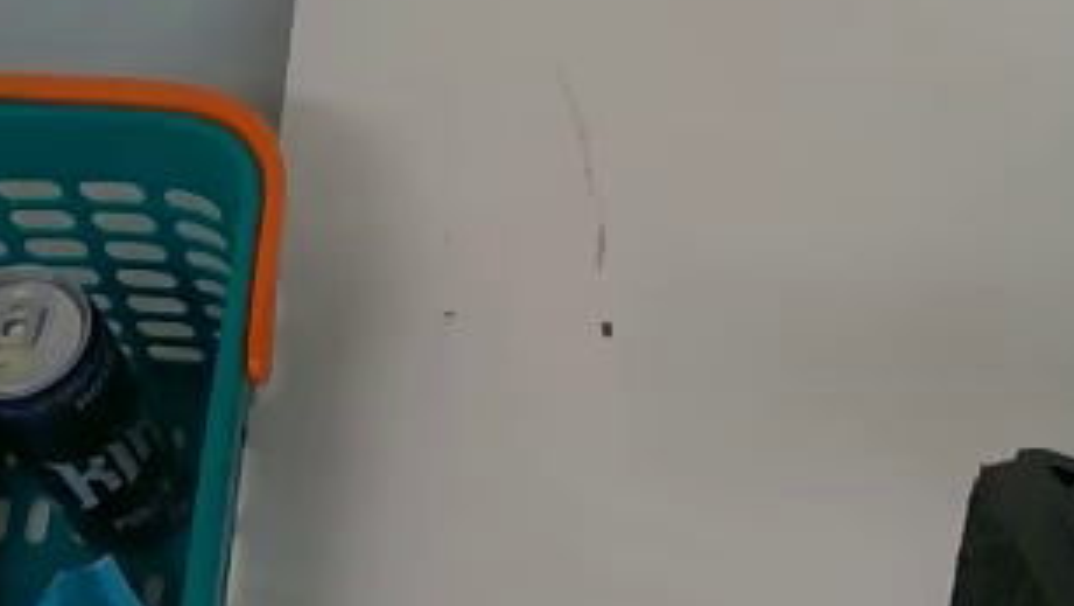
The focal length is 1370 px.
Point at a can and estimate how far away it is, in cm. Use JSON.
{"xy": [33, 355], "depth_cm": 48.4}
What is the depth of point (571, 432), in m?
0.485
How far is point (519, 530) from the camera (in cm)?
46.8
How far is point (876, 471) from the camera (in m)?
0.480
